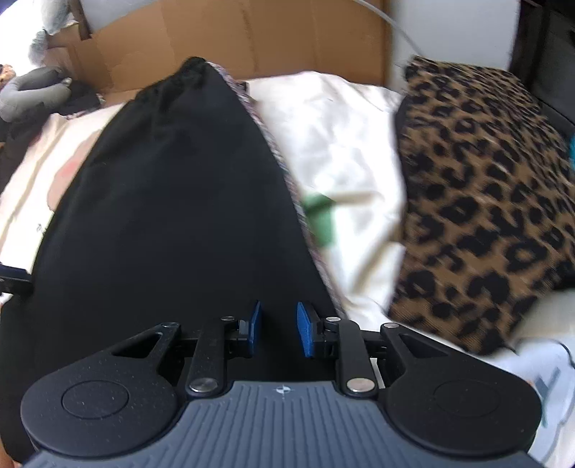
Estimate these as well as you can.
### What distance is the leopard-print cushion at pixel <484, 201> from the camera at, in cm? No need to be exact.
14 cm

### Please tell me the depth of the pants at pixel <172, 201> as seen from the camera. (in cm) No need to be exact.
23 cm

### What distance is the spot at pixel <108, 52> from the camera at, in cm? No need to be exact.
47 cm

